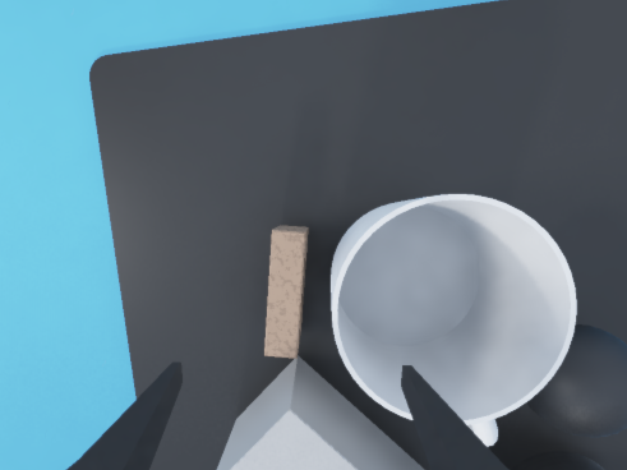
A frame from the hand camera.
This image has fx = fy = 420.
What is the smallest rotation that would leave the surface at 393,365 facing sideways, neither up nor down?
1°
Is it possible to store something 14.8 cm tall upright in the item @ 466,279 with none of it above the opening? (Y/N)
N
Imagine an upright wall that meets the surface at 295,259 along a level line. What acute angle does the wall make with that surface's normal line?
1°
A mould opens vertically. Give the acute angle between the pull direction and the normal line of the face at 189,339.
0°
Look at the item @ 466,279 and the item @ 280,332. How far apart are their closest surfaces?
1.4 cm
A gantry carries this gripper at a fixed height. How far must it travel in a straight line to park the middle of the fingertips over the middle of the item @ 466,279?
6.2 cm
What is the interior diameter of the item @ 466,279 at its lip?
8.7 cm
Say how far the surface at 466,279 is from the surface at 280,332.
11.6 cm
